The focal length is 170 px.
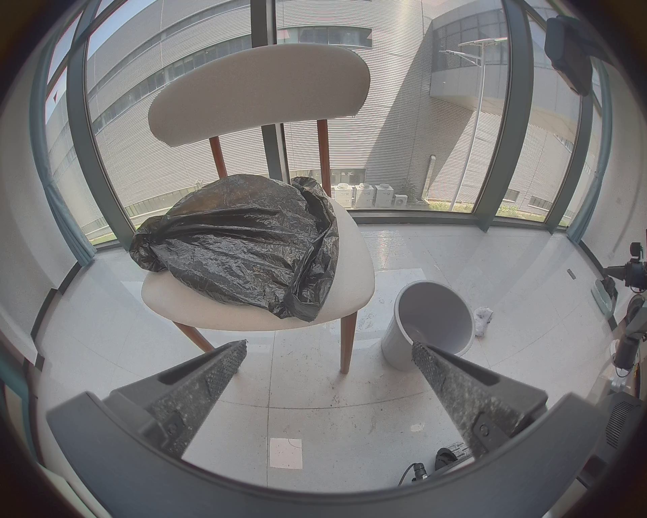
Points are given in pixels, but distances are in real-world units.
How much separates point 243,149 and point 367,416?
1205 millimetres

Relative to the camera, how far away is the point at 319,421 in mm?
390

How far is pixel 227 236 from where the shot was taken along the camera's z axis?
9.25 inches

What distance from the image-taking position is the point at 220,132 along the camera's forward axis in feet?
1.03

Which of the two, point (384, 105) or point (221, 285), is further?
point (384, 105)

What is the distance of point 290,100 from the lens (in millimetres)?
261

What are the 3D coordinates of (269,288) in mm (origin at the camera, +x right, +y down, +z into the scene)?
(-56, 31, 179)

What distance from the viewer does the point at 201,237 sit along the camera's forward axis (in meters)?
0.23

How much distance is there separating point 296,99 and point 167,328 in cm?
90.2

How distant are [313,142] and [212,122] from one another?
64.2cm

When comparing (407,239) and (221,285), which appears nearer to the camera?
(221,285)

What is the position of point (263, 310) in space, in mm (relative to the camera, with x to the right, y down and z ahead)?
(-64, 55, 177)

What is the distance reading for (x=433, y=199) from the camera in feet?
3.40

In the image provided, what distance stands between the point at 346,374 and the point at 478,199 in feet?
4.85

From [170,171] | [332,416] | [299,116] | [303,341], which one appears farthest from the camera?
[170,171]

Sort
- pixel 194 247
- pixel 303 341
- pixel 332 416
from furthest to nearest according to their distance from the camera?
pixel 303 341 > pixel 332 416 > pixel 194 247

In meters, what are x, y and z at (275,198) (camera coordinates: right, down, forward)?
(-0.083, -0.106, 0.293)

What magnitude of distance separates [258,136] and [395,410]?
1.23 metres

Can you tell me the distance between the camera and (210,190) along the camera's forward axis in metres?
0.26

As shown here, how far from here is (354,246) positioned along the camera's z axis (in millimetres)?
248

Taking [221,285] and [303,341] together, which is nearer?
[221,285]

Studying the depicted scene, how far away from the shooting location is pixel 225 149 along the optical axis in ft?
2.48

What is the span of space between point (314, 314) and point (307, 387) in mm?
466
